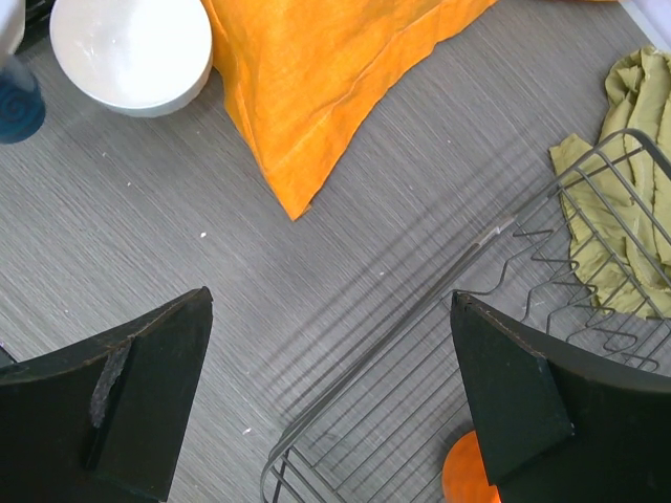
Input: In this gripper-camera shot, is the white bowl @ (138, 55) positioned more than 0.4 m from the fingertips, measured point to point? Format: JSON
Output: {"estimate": false}
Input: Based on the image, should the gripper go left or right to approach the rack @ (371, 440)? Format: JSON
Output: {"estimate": "right"}
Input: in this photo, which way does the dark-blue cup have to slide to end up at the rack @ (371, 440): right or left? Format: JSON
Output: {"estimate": "right"}
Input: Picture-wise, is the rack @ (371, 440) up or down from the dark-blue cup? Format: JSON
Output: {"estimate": "down"}
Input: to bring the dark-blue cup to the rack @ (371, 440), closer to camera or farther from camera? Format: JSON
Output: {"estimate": "farther"}
